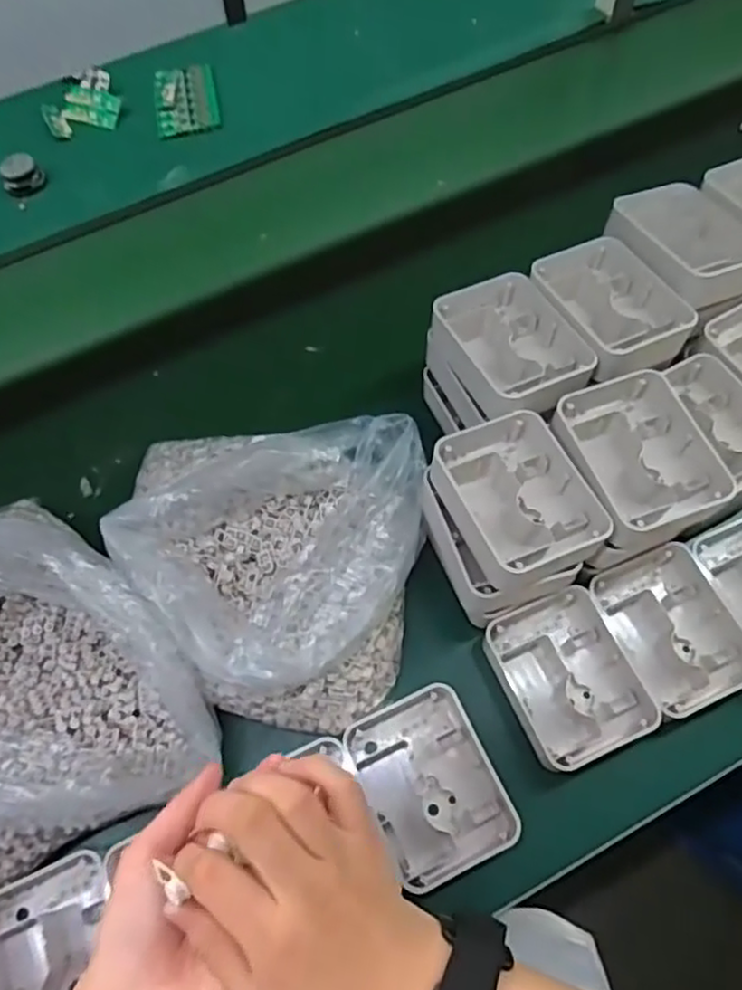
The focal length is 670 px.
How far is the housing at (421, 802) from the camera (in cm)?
54.1
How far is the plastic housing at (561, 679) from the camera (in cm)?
56.7
